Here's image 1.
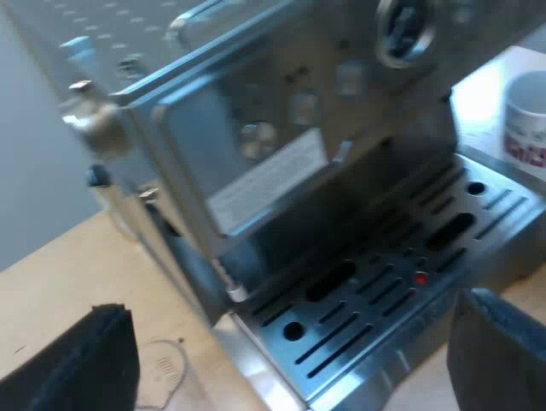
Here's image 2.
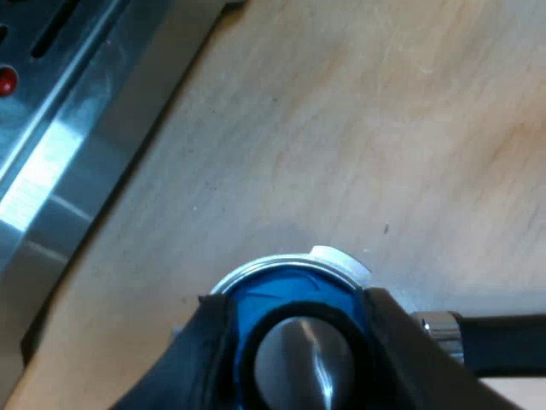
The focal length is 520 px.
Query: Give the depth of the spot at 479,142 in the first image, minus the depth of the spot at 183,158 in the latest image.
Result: 0.38 m
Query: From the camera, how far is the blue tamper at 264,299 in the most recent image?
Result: 0.15 m
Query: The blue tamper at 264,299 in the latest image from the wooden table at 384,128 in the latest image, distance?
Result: 0.11 m
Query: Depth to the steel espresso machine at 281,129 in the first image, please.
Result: 0.25 m
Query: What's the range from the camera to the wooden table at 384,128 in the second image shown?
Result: 0.23 m
